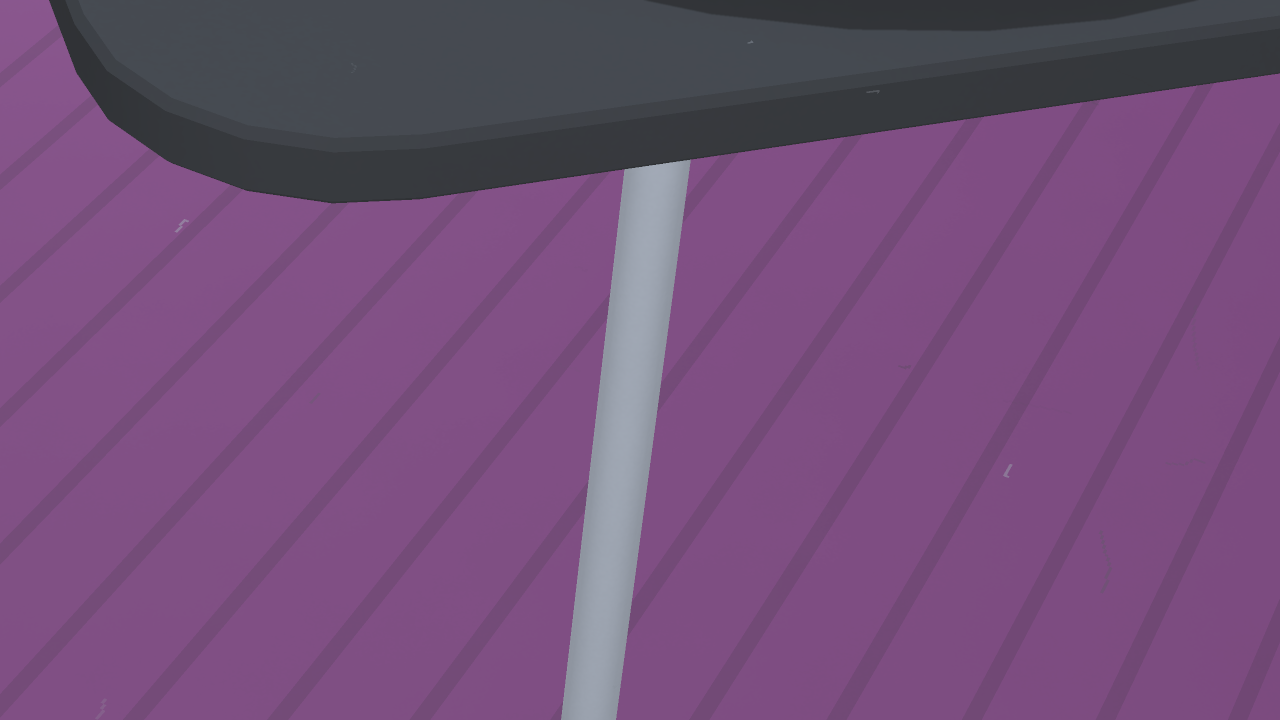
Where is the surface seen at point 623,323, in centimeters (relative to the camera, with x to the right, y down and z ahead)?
(-0.3, -0.6, 43.3)

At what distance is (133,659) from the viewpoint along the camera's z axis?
621mm

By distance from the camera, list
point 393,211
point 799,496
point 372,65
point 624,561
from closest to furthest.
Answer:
point 372,65 < point 624,561 < point 799,496 < point 393,211

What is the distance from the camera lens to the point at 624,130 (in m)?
0.29

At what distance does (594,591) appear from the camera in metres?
0.47

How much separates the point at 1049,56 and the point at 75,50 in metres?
0.10

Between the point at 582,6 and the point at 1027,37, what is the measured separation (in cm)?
4.7

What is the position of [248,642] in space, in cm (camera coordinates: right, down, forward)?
(-8.6, 6.2, 62.8)

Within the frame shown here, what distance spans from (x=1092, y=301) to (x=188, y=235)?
236mm

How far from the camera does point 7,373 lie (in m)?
0.69

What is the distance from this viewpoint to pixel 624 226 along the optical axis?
0.42 m

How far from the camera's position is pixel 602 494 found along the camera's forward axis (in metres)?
0.46

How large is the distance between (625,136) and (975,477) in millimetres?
417

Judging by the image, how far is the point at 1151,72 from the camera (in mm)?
307

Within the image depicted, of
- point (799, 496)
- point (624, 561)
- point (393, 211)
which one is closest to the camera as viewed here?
point (624, 561)

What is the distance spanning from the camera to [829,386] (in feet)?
2.34

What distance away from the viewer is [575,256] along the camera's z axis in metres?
0.74

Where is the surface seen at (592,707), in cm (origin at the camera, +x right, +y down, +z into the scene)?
(-0.8, 5.9, 48.8)

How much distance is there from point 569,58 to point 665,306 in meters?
0.14

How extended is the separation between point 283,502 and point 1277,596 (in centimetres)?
23.4

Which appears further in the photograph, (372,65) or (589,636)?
(589,636)

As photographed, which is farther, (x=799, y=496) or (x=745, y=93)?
(x=799, y=496)
